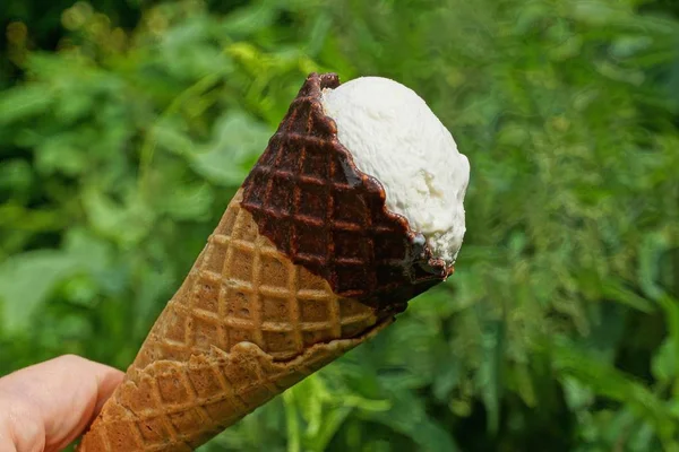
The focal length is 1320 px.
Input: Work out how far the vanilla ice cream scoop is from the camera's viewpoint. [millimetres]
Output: 373 mm
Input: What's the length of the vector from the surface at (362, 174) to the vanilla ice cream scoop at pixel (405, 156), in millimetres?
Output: 15 mm
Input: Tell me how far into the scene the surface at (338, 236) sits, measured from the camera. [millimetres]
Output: 373 mm
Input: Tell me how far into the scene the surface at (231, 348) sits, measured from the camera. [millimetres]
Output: 402 mm
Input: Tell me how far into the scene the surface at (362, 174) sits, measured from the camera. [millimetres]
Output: 366 mm
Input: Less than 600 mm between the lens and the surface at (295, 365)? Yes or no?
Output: yes
